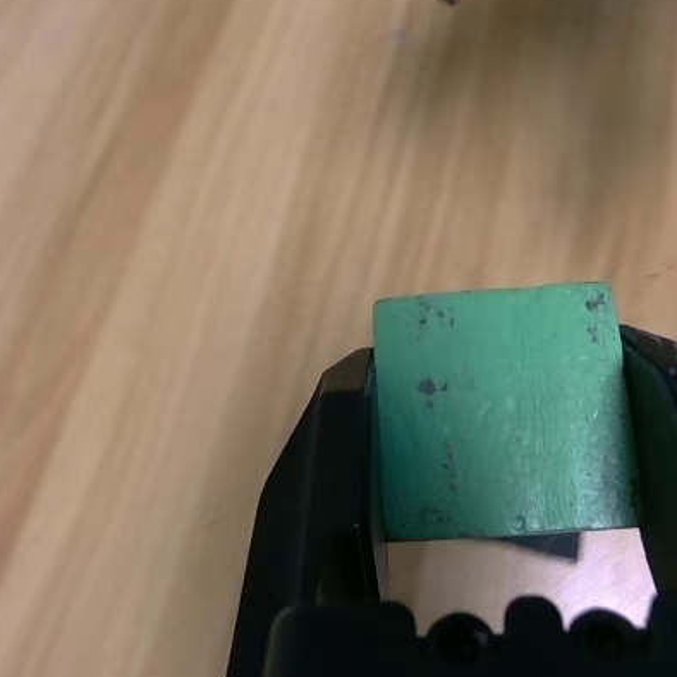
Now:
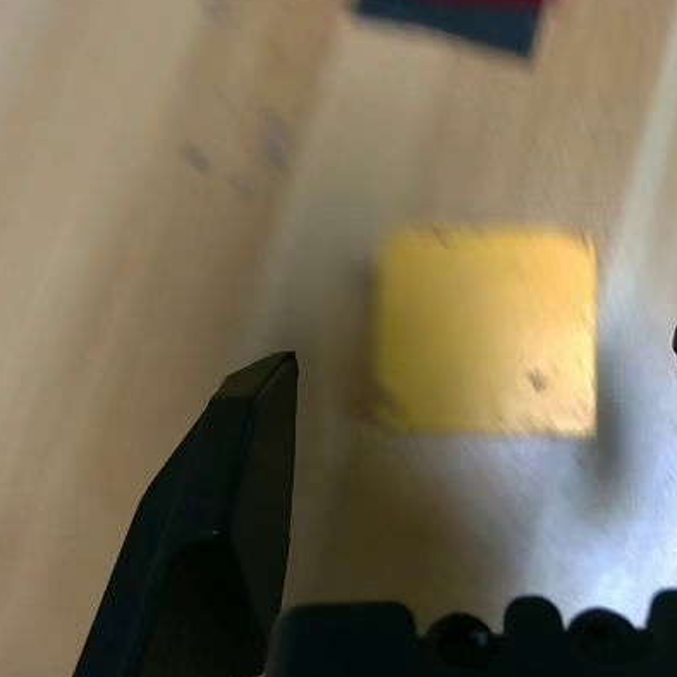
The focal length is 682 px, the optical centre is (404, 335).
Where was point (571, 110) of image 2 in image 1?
hidden
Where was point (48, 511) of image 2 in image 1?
out of view
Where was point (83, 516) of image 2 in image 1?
out of view
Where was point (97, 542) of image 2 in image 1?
out of view
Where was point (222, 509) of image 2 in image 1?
on the gripper
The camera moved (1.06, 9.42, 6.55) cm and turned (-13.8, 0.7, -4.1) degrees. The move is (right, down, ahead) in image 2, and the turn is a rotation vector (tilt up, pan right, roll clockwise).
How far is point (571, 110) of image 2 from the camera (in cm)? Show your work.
In image 1: hidden, so can't triangulate
Estimated depth ≈ 16.1 cm
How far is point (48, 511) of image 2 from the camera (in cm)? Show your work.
In image 1: out of view, so can't triangulate
Estimated depth ≈ 15.5 cm
